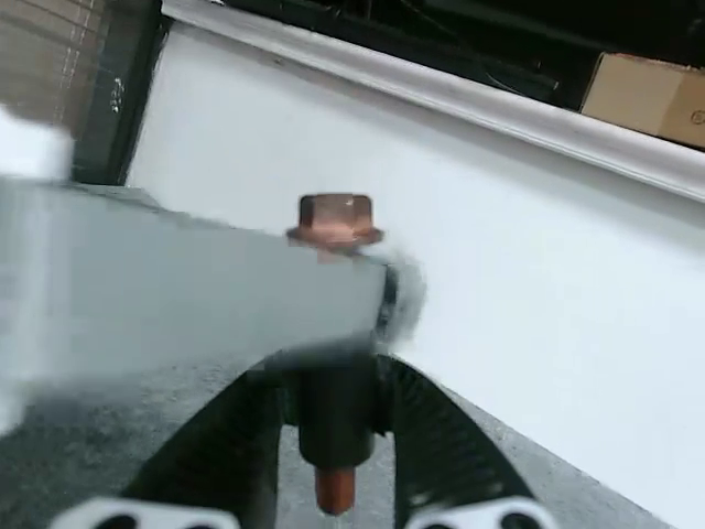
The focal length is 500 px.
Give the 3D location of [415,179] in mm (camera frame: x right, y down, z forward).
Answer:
(50, -85, 493)

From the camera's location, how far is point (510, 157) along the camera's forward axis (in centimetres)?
44.5

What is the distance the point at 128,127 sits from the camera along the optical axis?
70.2cm

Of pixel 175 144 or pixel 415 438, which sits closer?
pixel 415 438

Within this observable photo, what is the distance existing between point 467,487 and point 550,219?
0.383m

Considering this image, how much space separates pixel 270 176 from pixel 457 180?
0.764 feet

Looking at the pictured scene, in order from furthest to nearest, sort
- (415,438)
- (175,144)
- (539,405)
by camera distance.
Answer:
(175,144), (539,405), (415,438)

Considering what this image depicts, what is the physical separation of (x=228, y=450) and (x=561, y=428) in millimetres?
409

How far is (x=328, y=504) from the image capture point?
0.406 ft

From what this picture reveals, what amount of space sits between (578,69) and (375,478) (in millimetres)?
352

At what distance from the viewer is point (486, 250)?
1.505ft

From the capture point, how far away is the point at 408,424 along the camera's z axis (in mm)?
100

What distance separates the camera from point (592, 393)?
42.0 centimetres

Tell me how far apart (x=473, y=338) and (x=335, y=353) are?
1.233ft

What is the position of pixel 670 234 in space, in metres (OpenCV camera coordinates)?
(0.236, -0.024, 0.386)

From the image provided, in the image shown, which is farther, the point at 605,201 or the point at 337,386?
the point at 605,201

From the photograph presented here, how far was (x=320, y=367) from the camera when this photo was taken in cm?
11.4

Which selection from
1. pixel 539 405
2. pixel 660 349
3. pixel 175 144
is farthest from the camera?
pixel 175 144

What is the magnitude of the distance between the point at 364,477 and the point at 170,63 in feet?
1.953

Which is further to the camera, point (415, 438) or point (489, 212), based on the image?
point (489, 212)

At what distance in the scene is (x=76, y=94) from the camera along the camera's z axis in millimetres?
646

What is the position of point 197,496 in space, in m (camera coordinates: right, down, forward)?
(-0.026, 0.036, 0.079)

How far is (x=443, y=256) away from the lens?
1.575 feet
